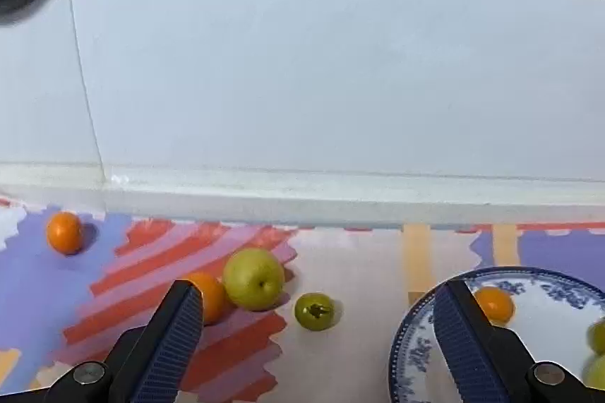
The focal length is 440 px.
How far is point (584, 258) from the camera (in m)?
0.36
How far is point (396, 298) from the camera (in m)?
0.34
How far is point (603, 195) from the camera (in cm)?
38.1
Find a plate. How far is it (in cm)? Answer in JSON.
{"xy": [557, 308], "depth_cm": 30.7}
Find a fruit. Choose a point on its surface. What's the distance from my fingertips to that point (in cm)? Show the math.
Where the fingertips would meet: at (322, 289), depth ~ 12.9 cm
Fruit: at (255, 274), depth ~ 31.2 cm
Forward = object depth - fingertip depth = 31.2 - 12.9 = 18.3 cm
Right of the fingertips ~ -4.8 cm
Down from the fingertips ~ 4.1 cm
Distance = sqrt(forward**2 + right**2 + down**2) = sqrt(18.3**2 + (-4.8)**2 + 4.1**2) = 19.4 cm
